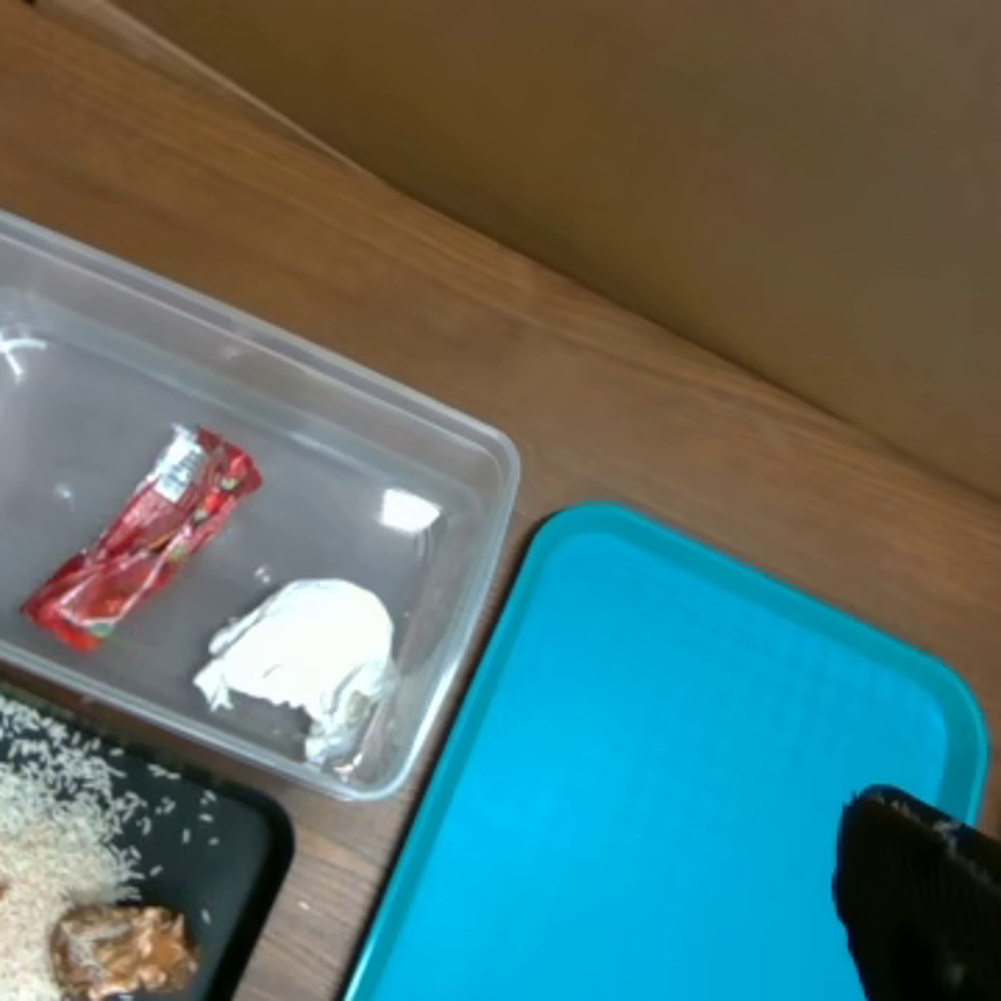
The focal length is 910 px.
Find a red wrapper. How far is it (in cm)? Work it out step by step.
Location: (201, 476)
Opposite edges: (61, 638), (227, 444)
Apparent span = √((227 - 61)² + (638 - 444)²) = 255 px
Physical span ≈ 13.1 cm
Depth = focal length × physical span / apparent span = 910 × 13.1 / 255 = 46.7 cm
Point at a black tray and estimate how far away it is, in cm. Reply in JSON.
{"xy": [215, 846], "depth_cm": 46.1}
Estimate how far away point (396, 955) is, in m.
0.46
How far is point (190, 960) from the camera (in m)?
0.44
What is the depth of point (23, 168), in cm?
55.2
